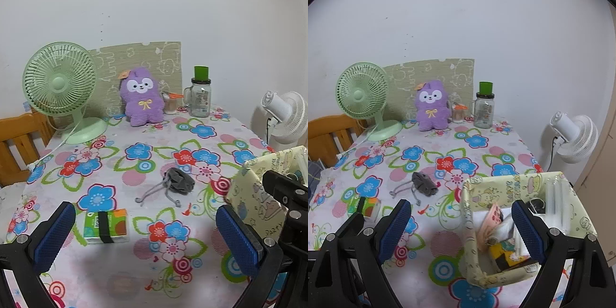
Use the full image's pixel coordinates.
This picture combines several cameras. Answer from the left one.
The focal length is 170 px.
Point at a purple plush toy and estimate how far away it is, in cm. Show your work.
Pixel: (143, 97)
Opposite edges: (124, 101), (160, 92)
Apparent size = √((160 − 124)² + (101 − 92)²) = 37 px
Physical size ≈ 13.1 cm
Distance from the camera = focal length × physical size ÷ apparent size = 170 × 13.1 ÷ 37 = 60.2 cm
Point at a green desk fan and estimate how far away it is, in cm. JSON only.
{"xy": [60, 86], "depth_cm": 37.8}
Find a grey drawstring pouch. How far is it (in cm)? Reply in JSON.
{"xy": [180, 180], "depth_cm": 29.9}
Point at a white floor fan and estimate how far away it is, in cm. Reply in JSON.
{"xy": [286, 116], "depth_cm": 60.2}
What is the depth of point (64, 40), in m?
0.481
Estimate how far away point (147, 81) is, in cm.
56.6
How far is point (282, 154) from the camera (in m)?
0.240
